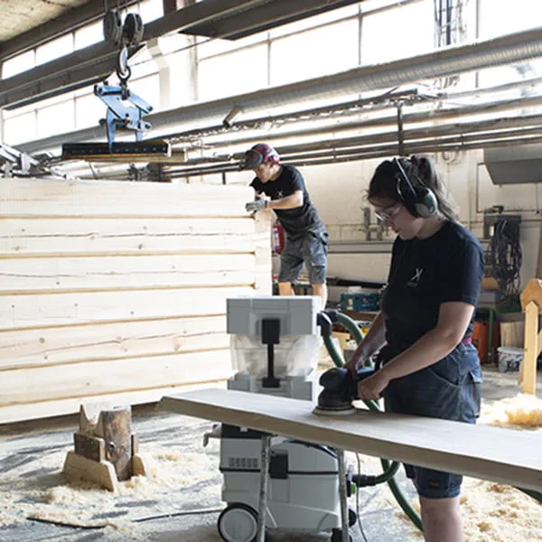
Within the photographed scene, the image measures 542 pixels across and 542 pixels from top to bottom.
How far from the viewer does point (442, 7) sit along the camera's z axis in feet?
26.3

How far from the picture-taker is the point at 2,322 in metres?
4.88

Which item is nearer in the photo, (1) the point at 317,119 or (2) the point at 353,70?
(2) the point at 353,70

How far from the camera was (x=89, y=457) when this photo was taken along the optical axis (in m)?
3.89

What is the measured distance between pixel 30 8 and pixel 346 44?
202 inches

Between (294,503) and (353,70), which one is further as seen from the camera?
(353,70)

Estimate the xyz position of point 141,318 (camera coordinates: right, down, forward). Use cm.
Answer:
(-98, 36, 537)

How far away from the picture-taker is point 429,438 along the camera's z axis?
2012 mm

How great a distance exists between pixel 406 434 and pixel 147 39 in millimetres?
5897

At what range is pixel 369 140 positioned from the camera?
8.95 m

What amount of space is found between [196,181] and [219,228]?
8477mm

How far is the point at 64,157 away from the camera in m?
5.49

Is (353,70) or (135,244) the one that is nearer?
(135,244)

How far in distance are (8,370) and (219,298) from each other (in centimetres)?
168

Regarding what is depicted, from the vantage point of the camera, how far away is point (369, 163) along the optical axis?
1060 centimetres

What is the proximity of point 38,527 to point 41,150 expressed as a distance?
31.4ft

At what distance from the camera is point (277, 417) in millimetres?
2299

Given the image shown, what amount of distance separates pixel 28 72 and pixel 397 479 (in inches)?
303

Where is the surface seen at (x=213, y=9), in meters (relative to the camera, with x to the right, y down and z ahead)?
(-0.51, -2.32, 6.27)

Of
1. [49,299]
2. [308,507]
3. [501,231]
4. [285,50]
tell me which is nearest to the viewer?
[308,507]

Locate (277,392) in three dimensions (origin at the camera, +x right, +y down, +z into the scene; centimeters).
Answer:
(3, 55, 319)

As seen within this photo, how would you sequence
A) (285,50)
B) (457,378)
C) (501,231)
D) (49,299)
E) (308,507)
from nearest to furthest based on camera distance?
(457,378) < (308,507) < (49,299) < (501,231) < (285,50)

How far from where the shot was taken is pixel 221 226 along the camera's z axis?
5660 mm
